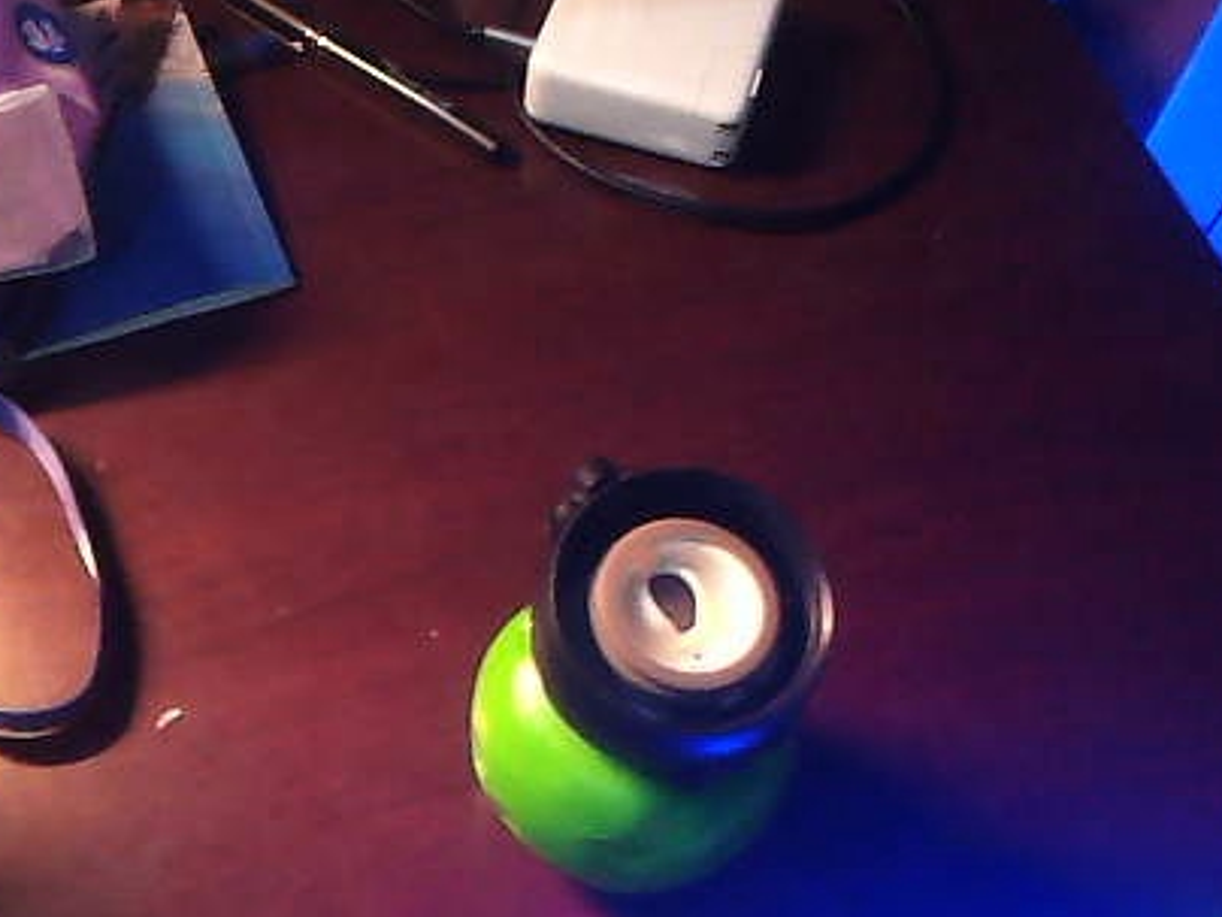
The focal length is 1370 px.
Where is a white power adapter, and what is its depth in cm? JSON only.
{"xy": [648, 55], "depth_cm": 48.7}
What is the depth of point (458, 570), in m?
0.424
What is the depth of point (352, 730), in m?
0.398
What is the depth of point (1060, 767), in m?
0.390
